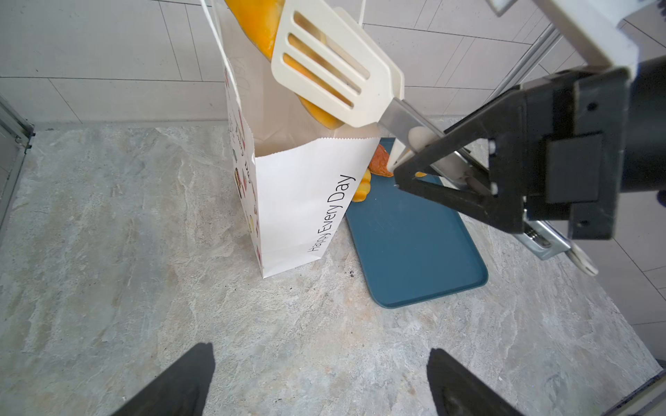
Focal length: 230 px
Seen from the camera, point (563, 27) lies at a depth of 0.112 metres.
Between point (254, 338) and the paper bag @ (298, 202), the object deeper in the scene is point (254, 338).
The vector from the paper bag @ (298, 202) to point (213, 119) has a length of 0.449 metres.
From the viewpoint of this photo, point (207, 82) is 0.490 metres away.
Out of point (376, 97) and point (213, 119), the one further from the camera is point (213, 119).
